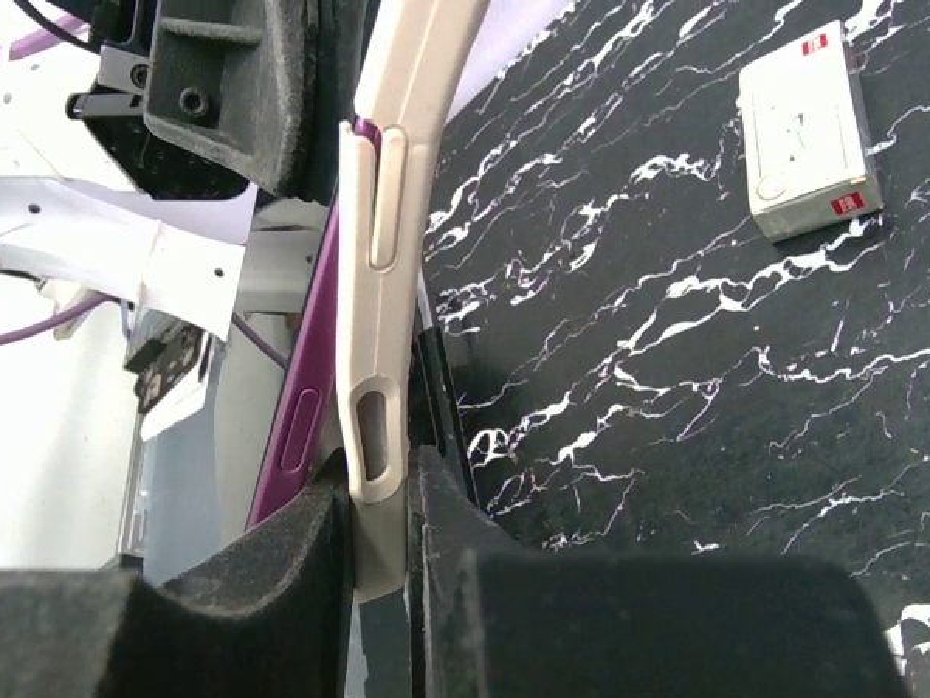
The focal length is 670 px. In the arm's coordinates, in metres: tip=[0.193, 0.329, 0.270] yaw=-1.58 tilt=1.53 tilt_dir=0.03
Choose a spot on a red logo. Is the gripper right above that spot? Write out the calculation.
Red logo: pixel (848, 202)
Where the gripper would land: (794, 654)
Offset right in the image: about 0.103 m
Offset up in the image: about 0.195 m
Image right, in the arm's axes = (cos(yaw), sin(yaw)) = (cos(-1.58), sin(-1.58)) = (-0.009, -1.000)
Image up, in the arm's axes = (-sin(yaw), cos(yaw)) = (1.000, -0.009)
Move = offset right * image right + offset up * image up = 0.103 * (-0.009, -1.000) + 0.195 * (1.000, -0.009) = (0.194, -0.105) m
Goal = tip + move = (0.193, 0.329) + (0.194, -0.105) = (0.387, 0.224) m
Length of the move = sqrt(0.194^2 + (-0.105)^2) = 0.221 m
Lined up (within 0.02 m)? 0.221 >= 0.02, so no
